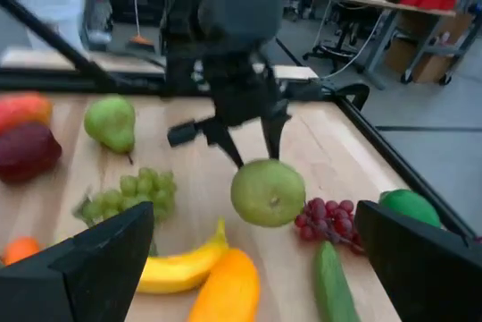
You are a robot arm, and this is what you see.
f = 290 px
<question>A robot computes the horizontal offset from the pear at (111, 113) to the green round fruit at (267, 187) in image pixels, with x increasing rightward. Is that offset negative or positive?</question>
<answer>positive</answer>
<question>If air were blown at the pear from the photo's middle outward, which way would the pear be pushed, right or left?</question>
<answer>left</answer>
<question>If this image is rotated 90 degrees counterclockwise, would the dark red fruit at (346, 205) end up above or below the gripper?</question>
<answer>above</answer>
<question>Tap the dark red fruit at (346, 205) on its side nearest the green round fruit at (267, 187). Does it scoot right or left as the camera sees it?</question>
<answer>right</answer>
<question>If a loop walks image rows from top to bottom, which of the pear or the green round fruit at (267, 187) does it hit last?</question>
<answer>the green round fruit</answer>
